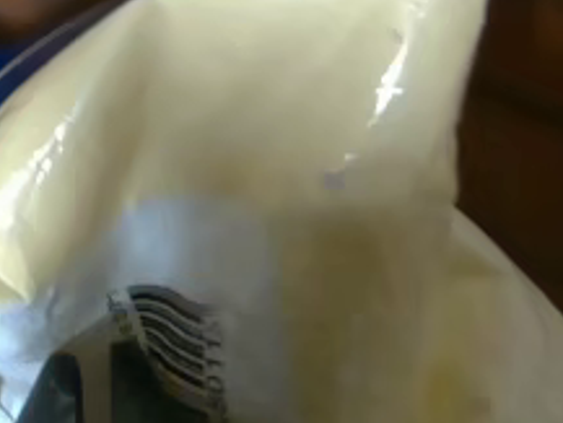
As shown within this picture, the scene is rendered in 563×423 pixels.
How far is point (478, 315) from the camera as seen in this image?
0.292ft

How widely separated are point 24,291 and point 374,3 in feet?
0.136

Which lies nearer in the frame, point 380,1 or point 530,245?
point 380,1

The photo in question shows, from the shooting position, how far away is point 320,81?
76 mm

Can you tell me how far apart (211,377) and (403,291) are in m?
0.020

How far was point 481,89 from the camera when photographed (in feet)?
0.331

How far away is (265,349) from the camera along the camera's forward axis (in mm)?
83

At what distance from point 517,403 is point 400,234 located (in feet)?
0.070

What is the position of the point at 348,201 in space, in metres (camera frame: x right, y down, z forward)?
(0.005, -0.001, 0.078)

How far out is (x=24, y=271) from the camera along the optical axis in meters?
0.079

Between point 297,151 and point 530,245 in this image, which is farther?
point 530,245

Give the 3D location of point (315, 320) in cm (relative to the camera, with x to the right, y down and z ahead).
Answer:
(0.3, 1.0, 8.2)

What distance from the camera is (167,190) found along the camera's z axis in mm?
79

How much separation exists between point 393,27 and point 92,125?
0.027 metres

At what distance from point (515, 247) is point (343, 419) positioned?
31 millimetres

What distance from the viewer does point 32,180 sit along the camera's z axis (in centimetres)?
7.6

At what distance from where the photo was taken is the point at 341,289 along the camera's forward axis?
8.1 centimetres

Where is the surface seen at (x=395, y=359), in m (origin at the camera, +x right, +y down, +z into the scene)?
(0.010, 0.013, 0.085)

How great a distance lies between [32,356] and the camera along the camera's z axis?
8.4 centimetres

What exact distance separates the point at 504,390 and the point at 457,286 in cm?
1.0
